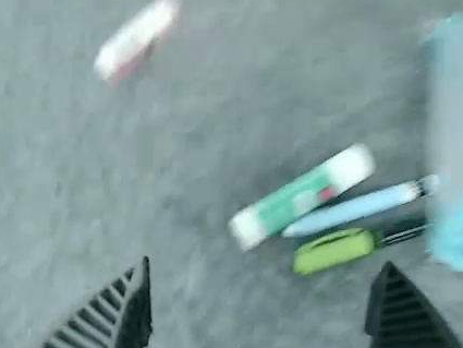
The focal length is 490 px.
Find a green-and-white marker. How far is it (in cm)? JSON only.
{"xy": [264, 218], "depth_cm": 26.9}
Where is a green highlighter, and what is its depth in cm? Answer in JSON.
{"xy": [343, 246], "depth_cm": 25.7}
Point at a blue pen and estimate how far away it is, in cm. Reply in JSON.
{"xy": [387, 199], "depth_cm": 26.2}
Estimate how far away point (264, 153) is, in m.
0.282
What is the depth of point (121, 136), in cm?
30.1
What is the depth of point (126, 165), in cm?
29.7
